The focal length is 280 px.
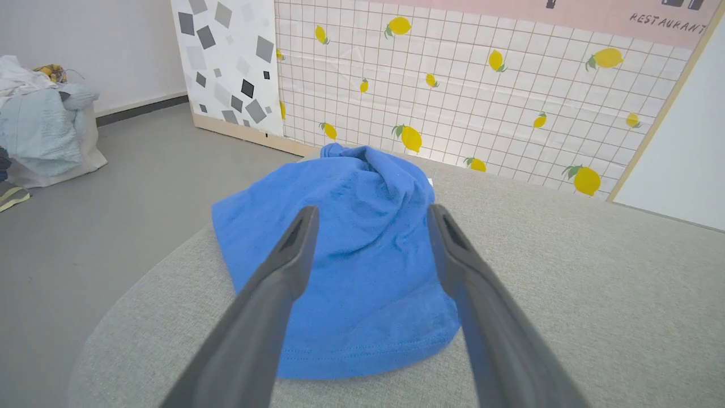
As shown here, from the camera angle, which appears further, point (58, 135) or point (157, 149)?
point (157, 149)

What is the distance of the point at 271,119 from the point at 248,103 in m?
0.118

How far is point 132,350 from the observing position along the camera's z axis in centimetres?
19.6

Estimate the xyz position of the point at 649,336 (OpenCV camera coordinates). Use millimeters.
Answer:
(254, 125, 229)

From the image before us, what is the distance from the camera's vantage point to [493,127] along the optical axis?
2.815 feet

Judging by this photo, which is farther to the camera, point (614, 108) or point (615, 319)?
point (614, 108)

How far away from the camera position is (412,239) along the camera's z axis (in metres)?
0.288

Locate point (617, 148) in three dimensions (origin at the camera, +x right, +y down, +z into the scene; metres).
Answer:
(0.719, -0.128, 0.755)

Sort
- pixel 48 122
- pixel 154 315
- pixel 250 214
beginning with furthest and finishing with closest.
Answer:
1. pixel 48 122
2. pixel 250 214
3. pixel 154 315

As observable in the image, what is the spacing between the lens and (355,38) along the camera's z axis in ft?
2.904

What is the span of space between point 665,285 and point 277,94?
3.776 feet

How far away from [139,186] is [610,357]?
1.223m

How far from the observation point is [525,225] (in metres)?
0.346

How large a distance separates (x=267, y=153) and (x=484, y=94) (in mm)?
873

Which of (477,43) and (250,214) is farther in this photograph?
(477,43)

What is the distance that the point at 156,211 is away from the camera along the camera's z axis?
0.847 m

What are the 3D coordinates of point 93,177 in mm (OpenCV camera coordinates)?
(-958, -62, 964)

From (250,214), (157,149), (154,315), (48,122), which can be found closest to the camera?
(154,315)

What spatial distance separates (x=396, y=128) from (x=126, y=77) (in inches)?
53.95

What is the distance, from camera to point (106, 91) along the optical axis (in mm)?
1274

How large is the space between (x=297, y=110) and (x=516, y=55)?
2.491 ft

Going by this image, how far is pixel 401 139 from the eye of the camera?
3.249 feet

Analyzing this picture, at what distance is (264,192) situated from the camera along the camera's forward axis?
32.1cm
